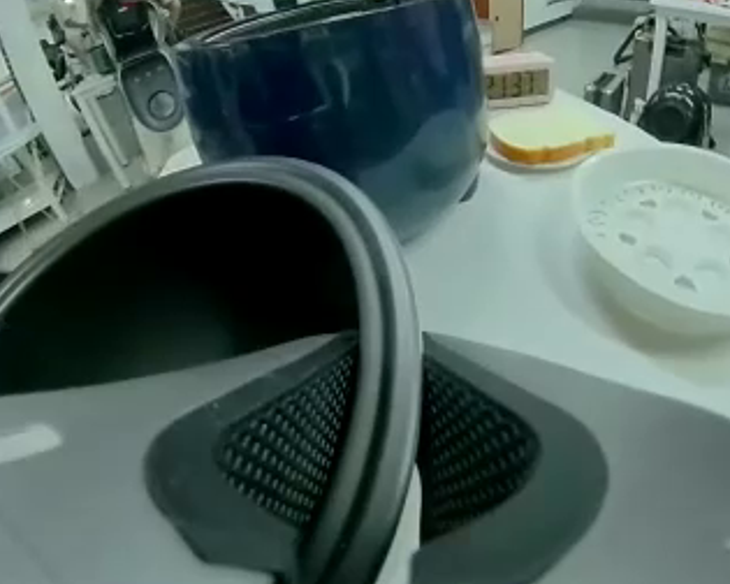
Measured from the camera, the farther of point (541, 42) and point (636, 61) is point (541, 42).
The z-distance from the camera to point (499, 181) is 35.4 cm.
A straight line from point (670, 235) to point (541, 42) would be 376.8 cm long.
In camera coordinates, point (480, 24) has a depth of 230.9 cm.
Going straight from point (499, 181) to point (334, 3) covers 28.4 cm.
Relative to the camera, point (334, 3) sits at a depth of 30.5 cm.
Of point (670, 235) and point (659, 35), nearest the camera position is point (670, 235).
